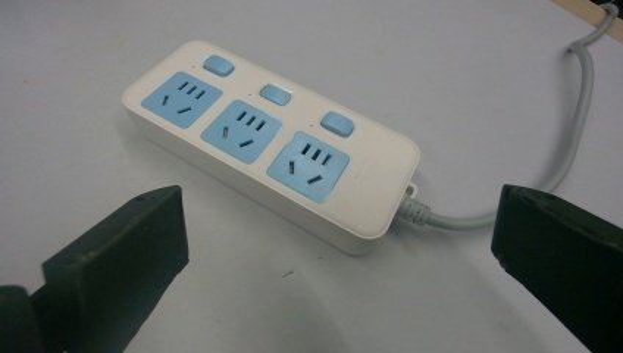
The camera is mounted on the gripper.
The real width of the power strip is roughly seven centimetres.
